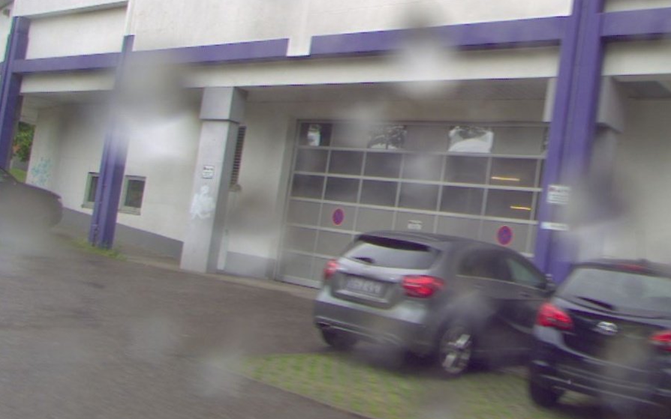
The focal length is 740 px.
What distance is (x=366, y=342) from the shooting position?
761cm

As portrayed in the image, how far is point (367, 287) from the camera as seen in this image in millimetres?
7816

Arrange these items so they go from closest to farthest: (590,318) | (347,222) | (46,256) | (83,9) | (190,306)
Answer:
(590,318) < (190,306) < (46,256) < (347,222) < (83,9)

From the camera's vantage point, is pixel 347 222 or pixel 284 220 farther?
pixel 284 220

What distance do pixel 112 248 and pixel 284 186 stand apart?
4977 millimetres

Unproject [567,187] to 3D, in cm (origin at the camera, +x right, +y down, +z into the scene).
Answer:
(374, -36, 1160)

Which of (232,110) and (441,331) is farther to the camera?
(232,110)

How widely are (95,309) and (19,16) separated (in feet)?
64.2

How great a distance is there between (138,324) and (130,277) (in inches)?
235

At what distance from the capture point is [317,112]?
63.4ft

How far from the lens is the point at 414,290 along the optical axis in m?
7.48

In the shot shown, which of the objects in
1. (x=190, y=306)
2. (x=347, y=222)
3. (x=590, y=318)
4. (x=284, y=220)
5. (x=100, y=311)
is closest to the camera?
(x=590, y=318)

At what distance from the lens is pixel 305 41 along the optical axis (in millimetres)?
16642

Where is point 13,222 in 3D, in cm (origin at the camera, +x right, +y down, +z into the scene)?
(-824, 37, 2154)

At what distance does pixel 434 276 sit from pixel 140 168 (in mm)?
18575

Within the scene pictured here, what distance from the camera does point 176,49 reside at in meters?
20.1

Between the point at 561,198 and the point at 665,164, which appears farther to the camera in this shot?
the point at 665,164

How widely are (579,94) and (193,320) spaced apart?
6.79 m

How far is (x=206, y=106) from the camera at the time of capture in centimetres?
1943

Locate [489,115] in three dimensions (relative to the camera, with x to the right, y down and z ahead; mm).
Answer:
(3269, -1928, 15531)

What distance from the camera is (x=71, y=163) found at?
90.7 ft

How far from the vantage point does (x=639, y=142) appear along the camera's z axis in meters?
13.1

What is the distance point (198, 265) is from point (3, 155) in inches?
423
